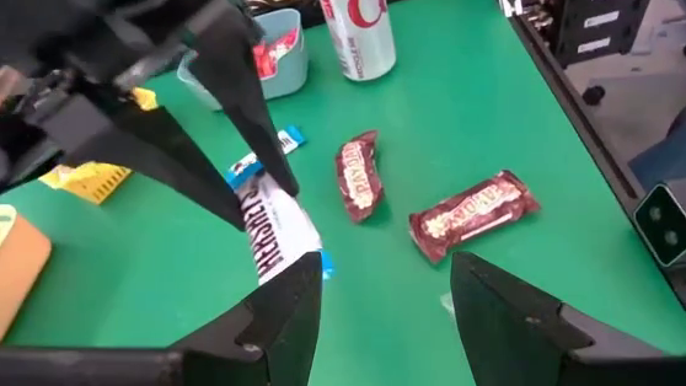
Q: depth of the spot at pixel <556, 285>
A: 27.9 cm.
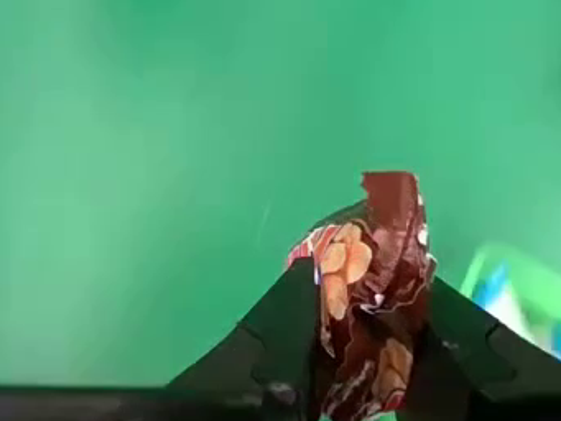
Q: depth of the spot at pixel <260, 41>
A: 29.2 cm.
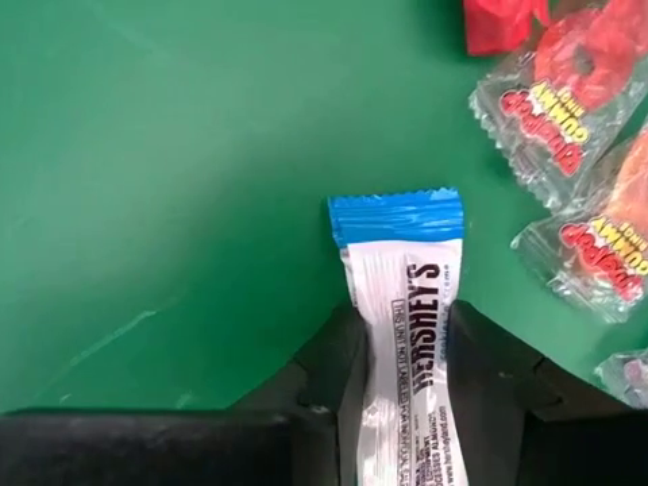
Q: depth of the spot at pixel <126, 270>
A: 9.3 cm.
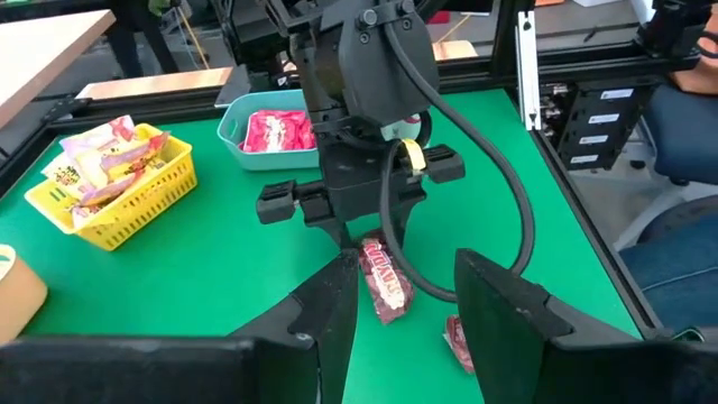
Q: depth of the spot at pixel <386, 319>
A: 31.1 cm.
